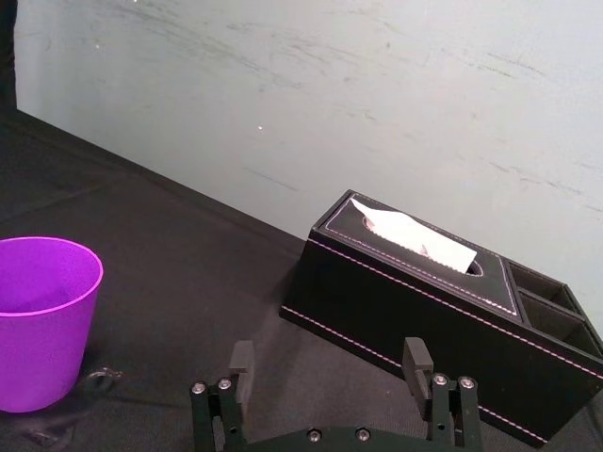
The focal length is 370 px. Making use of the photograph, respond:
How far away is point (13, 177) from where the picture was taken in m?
0.40

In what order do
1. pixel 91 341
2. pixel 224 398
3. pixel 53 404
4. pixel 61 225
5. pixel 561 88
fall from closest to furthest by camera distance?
1. pixel 224 398
2. pixel 53 404
3. pixel 91 341
4. pixel 61 225
5. pixel 561 88

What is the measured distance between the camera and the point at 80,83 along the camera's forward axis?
2.705 feet

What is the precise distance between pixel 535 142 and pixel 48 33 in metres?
0.99

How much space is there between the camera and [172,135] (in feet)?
2.59

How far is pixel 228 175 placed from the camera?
77.9cm

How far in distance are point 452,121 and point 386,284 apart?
1.373 feet

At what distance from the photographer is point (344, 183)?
699mm

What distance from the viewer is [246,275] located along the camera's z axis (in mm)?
376

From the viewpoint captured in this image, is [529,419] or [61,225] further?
[61,225]

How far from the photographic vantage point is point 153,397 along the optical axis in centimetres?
23.5

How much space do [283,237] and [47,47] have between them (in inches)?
30.54

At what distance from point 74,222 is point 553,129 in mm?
649

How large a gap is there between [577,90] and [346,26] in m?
0.36

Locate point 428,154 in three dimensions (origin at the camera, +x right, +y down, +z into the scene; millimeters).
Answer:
(209, -131, 629)

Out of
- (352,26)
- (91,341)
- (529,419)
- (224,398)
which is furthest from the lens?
(352,26)

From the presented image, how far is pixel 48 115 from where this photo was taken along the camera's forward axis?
88.5 centimetres

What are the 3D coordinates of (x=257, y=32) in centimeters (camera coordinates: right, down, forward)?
(-8.4, -35.6, 65.6)

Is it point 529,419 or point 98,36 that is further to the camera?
point 98,36

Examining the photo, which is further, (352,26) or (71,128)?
(71,128)

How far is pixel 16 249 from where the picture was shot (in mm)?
203

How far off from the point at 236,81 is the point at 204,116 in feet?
0.34

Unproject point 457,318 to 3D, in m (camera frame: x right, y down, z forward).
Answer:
(0.115, 0.066, 0.279)
